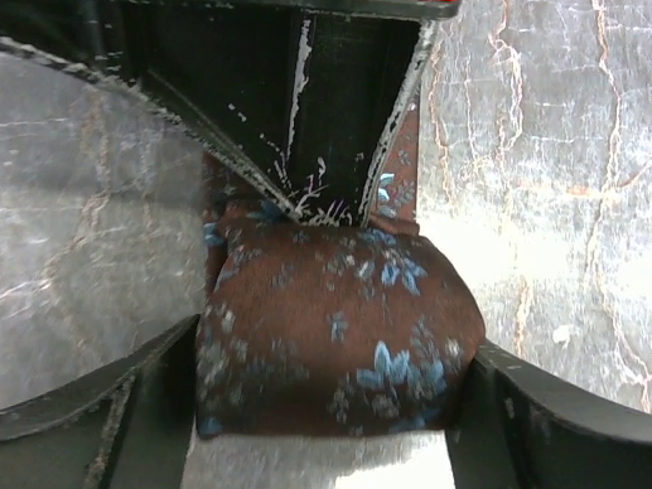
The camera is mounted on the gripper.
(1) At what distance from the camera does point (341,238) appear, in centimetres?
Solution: 12 centimetres
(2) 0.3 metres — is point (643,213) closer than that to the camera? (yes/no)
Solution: yes
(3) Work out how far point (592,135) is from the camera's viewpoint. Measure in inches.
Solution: 7 inches
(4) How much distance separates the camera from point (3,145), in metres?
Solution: 0.16 metres
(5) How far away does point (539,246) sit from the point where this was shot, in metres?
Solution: 0.18 metres
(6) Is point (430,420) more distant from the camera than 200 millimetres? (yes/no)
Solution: no
